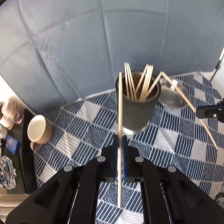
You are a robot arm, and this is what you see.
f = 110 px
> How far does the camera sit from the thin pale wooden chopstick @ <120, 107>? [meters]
~0.136 meters.
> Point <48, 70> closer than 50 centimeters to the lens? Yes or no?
Yes.
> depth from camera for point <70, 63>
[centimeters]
~28.1 centimeters.
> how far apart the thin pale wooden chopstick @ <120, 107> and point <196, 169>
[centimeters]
~35.2 centimeters.
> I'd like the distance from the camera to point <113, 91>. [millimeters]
~435 millimeters.
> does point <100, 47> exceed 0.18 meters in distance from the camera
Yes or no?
Yes.
